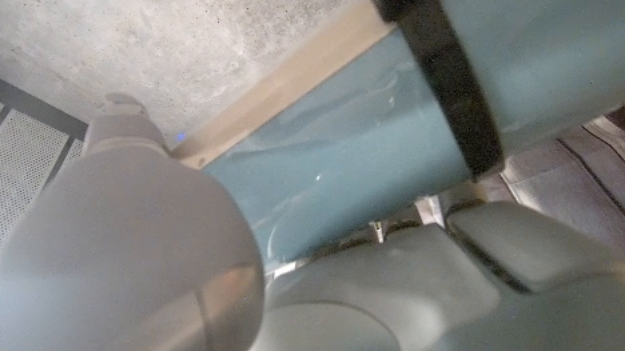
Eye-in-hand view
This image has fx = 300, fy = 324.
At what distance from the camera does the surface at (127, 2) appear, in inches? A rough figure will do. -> It's 33 inches away.
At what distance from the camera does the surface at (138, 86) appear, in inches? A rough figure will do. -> It's 43 inches away.
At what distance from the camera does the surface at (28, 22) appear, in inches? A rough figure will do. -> It's 34 inches away.
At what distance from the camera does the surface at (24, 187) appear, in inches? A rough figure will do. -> It's 39 inches away.
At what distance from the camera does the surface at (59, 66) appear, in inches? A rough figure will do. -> It's 39 inches away.
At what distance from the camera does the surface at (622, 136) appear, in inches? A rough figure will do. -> It's 21 inches away.
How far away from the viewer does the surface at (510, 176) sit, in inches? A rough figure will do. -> Somewhere near 23 inches.
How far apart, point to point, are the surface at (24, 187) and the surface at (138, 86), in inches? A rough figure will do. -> approx 19 inches
